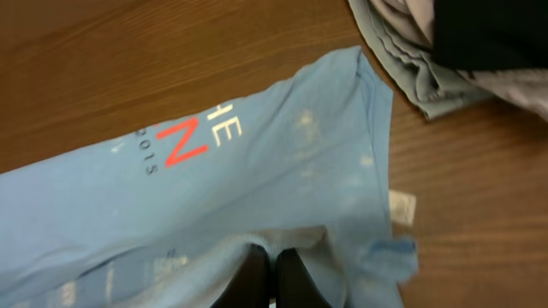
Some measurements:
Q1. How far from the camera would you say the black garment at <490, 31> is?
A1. The black garment at <490, 31> sits about 17.4 cm away.

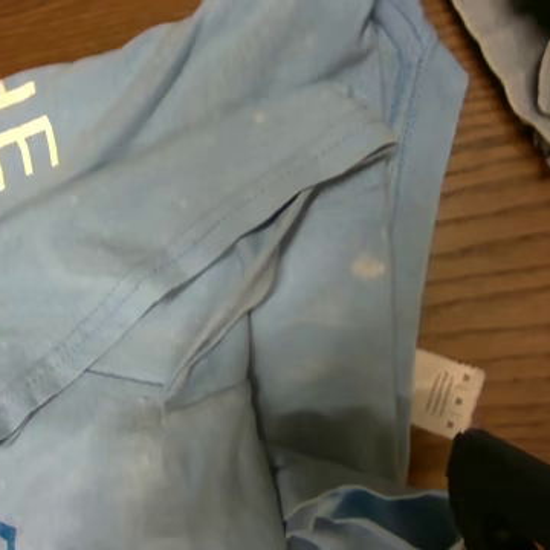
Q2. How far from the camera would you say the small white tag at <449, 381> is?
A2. The small white tag at <449, 381> sits about 17.4 cm away.

